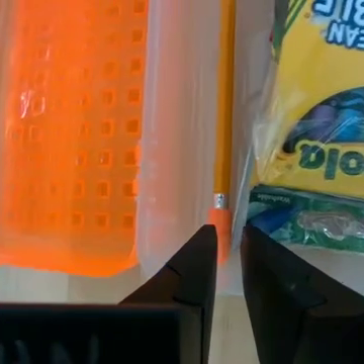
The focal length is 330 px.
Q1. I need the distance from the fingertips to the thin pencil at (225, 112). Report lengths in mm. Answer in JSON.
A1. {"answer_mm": 68}

